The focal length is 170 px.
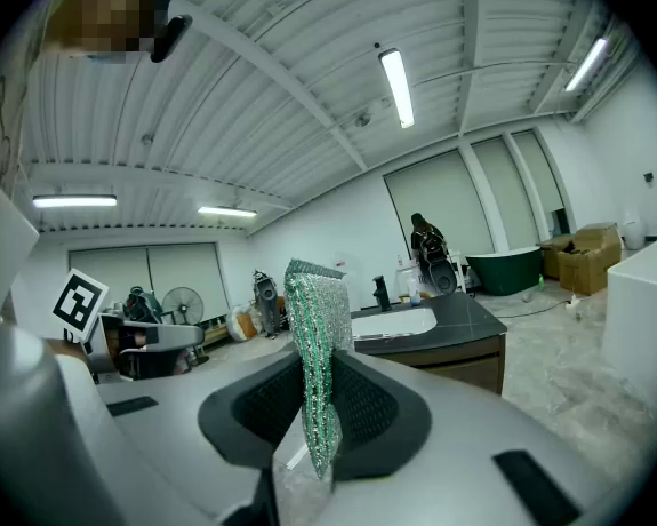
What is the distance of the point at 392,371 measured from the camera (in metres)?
0.073

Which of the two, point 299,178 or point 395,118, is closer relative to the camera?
point 395,118

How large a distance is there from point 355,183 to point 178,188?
327.9 cm

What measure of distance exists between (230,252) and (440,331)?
4.842m

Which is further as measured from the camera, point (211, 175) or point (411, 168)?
point (411, 168)

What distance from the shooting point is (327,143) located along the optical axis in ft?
7.822

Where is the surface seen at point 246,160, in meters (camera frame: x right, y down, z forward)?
(-1.222, -1.551, 2.207)

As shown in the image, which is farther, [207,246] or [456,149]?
[207,246]

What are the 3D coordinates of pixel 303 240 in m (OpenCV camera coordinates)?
(-0.606, -0.539, 4.098)

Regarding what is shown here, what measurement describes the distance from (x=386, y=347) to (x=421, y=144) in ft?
11.638

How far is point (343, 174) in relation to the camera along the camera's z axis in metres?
3.354

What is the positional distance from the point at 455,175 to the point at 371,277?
2603 millimetres

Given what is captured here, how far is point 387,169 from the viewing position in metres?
3.171

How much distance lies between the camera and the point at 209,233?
3.823m

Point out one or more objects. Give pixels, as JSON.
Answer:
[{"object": "dark green tub", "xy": [513, 270]}]

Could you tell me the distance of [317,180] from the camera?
3431 millimetres

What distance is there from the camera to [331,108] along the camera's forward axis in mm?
1731

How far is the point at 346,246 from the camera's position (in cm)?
365.5
